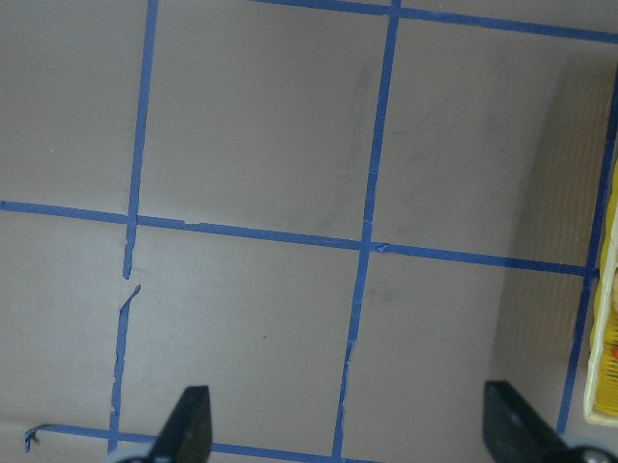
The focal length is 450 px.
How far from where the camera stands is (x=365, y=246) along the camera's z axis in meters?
0.469

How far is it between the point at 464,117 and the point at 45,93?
430 mm

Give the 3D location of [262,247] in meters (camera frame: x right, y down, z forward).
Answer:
(-0.055, 0.020, 0.470)

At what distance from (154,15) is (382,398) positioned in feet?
1.524

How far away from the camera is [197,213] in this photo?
1.533 feet

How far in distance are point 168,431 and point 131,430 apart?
44.4cm

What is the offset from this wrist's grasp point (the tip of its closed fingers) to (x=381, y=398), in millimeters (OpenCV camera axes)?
(62, 125, 324)

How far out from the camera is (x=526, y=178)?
0.461 metres

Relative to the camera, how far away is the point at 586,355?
18.75 inches

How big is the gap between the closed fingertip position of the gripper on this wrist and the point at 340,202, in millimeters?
318

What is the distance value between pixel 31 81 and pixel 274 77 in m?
0.250

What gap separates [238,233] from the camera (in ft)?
1.539

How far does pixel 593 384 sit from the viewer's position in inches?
16.16

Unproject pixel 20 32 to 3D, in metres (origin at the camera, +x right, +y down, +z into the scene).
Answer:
(-0.299, -0.200, 0.450)

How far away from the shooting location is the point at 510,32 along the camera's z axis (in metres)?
0.448

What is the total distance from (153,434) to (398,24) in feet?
1.666

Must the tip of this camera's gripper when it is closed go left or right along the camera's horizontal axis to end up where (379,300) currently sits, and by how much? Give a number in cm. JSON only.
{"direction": "right", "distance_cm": 5.7}

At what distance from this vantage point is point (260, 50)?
1.481ft

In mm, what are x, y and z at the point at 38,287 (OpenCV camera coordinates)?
(-297, 64, 477)

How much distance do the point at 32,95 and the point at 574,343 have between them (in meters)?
0.625

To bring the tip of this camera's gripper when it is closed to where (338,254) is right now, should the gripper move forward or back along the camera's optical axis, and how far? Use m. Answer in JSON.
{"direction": "forward", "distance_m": 0.310}

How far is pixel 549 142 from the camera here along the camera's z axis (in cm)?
45.8
